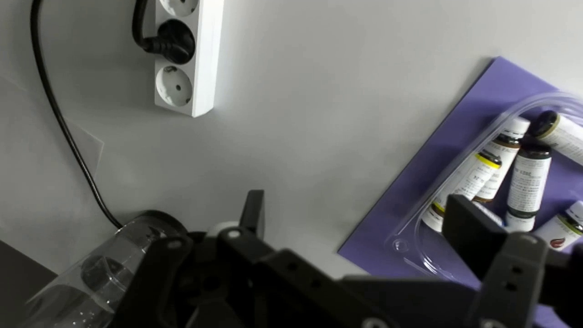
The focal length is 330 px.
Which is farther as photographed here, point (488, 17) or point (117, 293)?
point (117, 293)

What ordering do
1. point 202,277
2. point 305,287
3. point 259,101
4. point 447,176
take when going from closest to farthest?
1. point 305,287
2. point 202,277
3. point 447,176
4. point 259,101

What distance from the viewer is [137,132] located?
0.411 m

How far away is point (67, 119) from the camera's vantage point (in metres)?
0.437

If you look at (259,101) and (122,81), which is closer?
(259,101)

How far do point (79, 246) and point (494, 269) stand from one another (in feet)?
2.007

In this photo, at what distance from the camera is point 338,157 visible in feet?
1.140

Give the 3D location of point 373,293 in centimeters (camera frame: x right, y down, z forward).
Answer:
(2.2, 3.5, 9.0)

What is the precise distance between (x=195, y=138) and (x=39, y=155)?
0.877 ft

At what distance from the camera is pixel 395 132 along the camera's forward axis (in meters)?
0.320

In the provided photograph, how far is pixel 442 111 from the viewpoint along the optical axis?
30.1 cm

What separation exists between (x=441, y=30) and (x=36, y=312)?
1.561 ft

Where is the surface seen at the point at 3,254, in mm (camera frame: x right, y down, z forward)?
(-535, 165, 617)

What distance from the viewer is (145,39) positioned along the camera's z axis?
10.95 inches

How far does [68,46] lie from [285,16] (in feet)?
0.882

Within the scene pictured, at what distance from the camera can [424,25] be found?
27.9 cm

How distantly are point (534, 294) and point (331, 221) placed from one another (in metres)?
0.300

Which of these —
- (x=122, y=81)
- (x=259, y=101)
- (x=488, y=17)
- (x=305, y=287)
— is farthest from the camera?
(x=122, y=81)

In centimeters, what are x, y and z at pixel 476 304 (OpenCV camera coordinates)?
(4.2, 3.2, 7.6)

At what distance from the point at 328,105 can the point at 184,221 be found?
0.837ft

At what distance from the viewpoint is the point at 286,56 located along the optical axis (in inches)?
12.65

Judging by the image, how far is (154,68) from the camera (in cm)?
36.8

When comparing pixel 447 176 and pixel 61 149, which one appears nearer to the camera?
pixel 447 176
